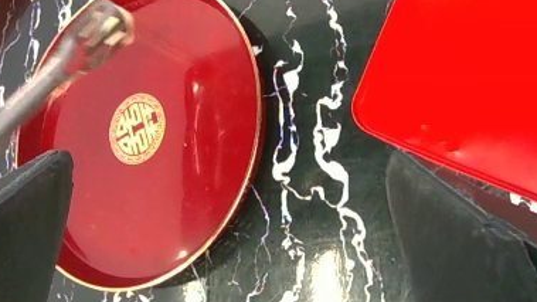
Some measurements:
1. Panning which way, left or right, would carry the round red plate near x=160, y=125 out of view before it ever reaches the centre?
right
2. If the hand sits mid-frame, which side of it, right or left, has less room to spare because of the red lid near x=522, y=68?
right
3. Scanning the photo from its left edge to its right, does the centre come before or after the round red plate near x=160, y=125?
after
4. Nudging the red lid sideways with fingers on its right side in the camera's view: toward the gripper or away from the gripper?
toward the gripper
